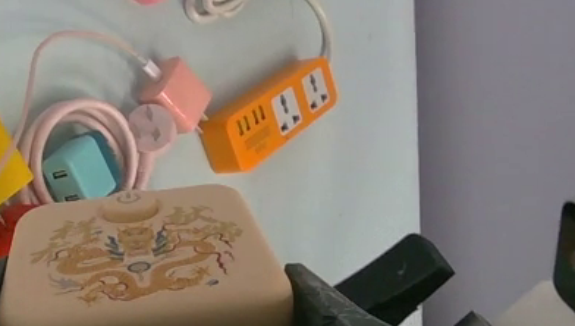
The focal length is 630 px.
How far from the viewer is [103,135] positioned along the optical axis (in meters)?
0.420

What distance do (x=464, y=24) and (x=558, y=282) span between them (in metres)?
0.650

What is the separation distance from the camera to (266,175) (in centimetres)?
58.8

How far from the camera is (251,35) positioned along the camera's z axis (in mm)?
581

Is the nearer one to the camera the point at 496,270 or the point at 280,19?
the point at 280,19

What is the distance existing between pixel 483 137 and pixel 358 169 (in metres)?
0.190

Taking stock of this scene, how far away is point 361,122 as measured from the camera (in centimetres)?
71.8

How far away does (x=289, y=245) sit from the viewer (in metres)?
0.609

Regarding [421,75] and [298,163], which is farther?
[421,75]

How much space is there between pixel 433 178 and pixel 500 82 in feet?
0.450

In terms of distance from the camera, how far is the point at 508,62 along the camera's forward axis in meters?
0.800

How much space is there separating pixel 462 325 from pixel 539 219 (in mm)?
587

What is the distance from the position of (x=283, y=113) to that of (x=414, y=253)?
1.091 ft

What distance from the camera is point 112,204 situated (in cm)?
13.9

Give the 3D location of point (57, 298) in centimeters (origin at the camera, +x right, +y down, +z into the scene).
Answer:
(-4.2, 2.5, 10.9)

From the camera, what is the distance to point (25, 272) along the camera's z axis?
4.54 inches

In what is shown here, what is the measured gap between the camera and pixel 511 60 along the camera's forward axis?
0.796 metres

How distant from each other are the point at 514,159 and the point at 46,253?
738 mm

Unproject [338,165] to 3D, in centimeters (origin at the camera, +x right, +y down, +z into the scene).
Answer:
(4.9, 0.3, 68.1)

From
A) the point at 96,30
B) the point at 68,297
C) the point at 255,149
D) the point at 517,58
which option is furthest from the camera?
the point at 517,58

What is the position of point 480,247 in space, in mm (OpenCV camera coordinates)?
(226, 103, 816)

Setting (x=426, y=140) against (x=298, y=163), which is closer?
(x=298, y=163)

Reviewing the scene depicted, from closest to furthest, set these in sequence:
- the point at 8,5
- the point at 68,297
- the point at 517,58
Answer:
the point at 68,297, the point at 8,5, the point at 517,58
